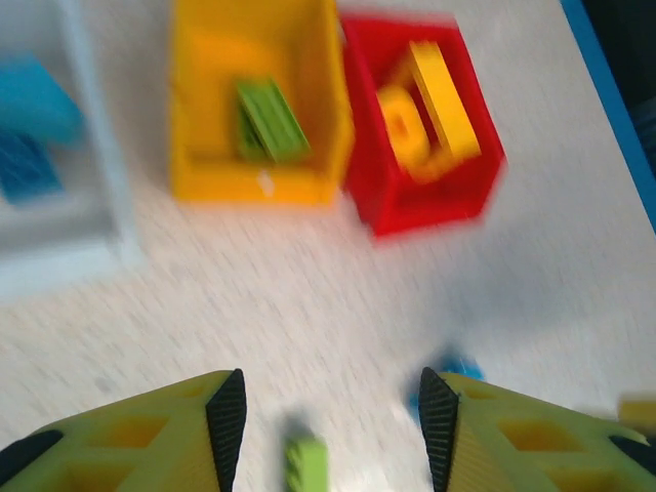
From the camera's viewpoint, the closer of the green plate seen at (270, 118) and the surface at (603, 288) is the green plate seen at (270, 118).
The 3D distance between the white bin seen at (99, 155) and the green plate seen at (270, 118) comes to 13 cm.
Weighing the yellow bin seen at (196, 123) against the white bin seen at (99, 155) for camera distance, the nearer is the white bin.
In this image, the depth of the red bin seen at (429, 205) is roughly 34 cm.
The camera's distance to the surface at (537, 241) comes out to 44 cm.
Of the pair the surface at (517, 17) and the surface at (185, 251), the one farther out is the surface at (517, 17).
